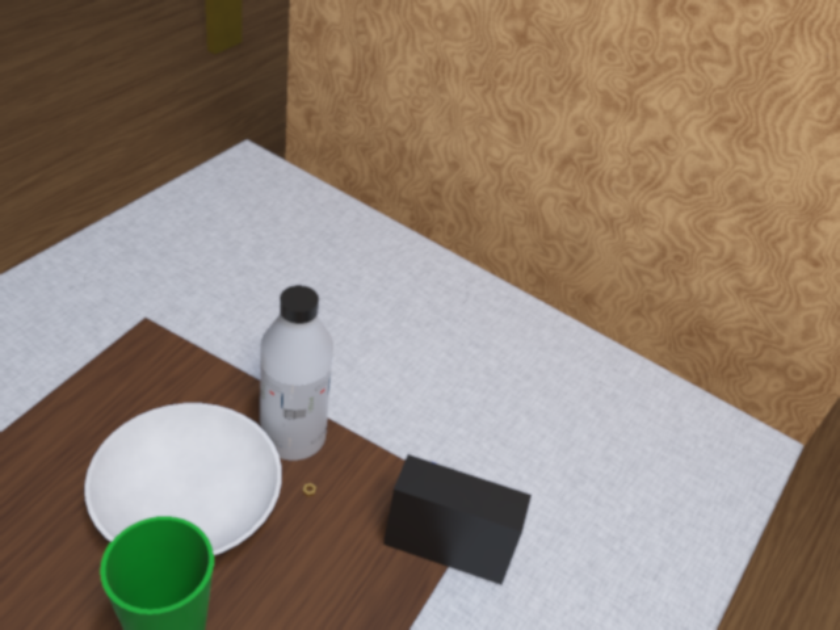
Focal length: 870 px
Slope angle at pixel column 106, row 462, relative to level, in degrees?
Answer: Approx. 54 deg
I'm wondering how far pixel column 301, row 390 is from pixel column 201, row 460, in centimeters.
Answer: Approx. 12.0 centimetres
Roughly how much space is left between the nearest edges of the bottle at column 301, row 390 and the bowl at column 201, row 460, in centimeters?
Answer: Approx. 0.5 centimetres
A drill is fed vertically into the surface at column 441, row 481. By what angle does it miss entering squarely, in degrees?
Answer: Approx. 0 deg
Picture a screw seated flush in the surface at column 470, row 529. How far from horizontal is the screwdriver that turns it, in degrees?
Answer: Approx. 0 deg
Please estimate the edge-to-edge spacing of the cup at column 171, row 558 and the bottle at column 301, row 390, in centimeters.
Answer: Approx. 14.3 centimetres
